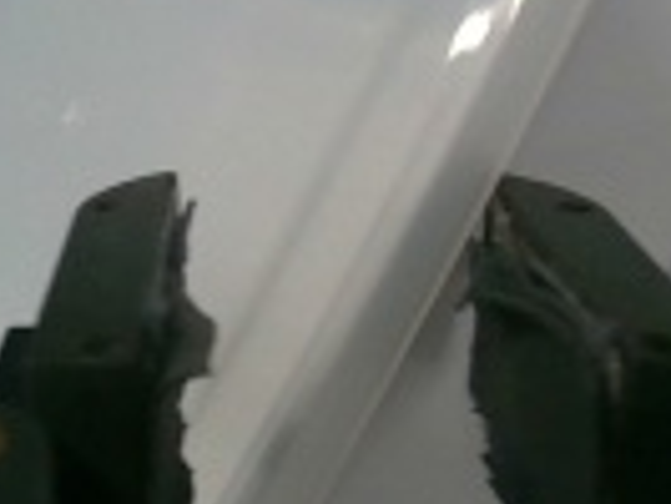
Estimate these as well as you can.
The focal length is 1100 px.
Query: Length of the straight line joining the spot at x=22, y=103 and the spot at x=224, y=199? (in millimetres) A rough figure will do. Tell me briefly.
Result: Around 45 mm, point to point.
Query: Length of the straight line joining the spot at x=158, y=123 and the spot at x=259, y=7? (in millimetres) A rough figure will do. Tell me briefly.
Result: Around 18 mm, point to point.
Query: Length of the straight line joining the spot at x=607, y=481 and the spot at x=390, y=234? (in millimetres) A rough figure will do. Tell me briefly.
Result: Around 33 mm, point to point.
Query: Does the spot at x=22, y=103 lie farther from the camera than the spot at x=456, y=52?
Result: yep
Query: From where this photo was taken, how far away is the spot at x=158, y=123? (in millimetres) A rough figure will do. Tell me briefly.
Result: The camera is 123 mm from the spot at x=158, y=123.
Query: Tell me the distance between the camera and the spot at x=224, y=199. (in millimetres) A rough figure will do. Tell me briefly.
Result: The camera is 110 mm from the spot at x=224, y=199.
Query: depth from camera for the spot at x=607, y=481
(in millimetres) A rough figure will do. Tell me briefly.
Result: The spot at x=607, y=481 sits about 75 mm away.
